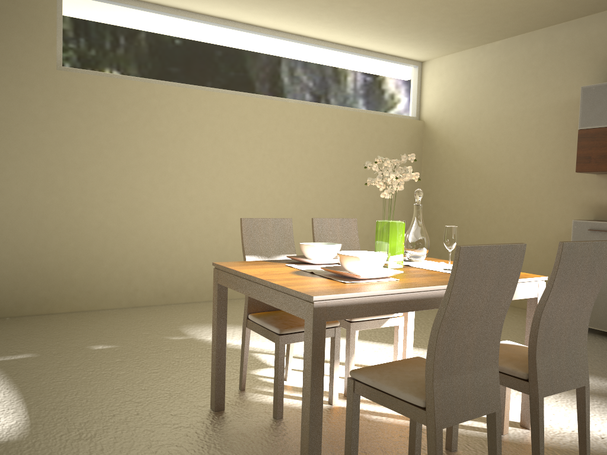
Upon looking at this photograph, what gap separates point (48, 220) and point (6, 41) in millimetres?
1559

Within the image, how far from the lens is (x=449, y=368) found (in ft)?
5.92

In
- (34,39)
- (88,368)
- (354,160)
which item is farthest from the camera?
(354,160)

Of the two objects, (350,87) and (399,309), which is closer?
(399,309)

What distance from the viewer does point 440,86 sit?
22.2 feet

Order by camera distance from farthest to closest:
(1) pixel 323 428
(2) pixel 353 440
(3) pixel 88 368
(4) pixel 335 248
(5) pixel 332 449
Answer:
(3) pixel 88 368 > (4) pixel 335 248 > (1) pixel 323 428 > (5) pixel 332 449 > (2) pixel 353 440

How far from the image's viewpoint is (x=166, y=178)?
5264mm

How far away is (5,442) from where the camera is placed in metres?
2.37

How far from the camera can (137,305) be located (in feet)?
17.1

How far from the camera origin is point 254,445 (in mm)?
2431

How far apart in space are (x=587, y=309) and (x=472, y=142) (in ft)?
14.4

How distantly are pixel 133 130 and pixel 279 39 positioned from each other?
78.9 inches

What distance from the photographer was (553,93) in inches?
213

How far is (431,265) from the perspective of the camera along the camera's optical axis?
9.60ft

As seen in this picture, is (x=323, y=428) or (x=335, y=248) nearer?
(x=323, y=428)

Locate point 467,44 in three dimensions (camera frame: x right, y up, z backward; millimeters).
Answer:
(1928, 2151, -6183)

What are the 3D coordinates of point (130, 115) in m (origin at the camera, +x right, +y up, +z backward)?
(-1.66, 1.08, -5.04)

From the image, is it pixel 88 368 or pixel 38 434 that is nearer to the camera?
pixel 38 434

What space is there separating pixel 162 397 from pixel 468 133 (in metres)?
4.89

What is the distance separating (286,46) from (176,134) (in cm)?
171

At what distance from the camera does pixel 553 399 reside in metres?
3.13

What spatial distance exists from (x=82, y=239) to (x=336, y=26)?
342 cm

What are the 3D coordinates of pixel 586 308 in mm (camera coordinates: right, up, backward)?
(1196, -342, -2221)
